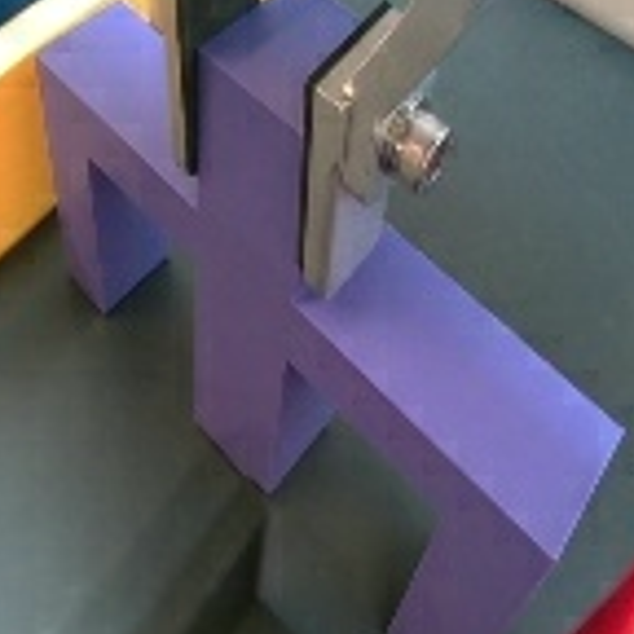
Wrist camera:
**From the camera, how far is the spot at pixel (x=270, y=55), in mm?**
138

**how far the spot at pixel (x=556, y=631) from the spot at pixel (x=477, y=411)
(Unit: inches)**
3.2

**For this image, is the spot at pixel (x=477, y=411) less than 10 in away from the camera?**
Yes

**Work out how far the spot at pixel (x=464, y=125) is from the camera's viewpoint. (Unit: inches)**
11.8

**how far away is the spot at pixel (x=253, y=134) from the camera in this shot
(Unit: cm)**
13.6

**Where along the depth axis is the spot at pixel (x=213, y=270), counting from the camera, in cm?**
16.9

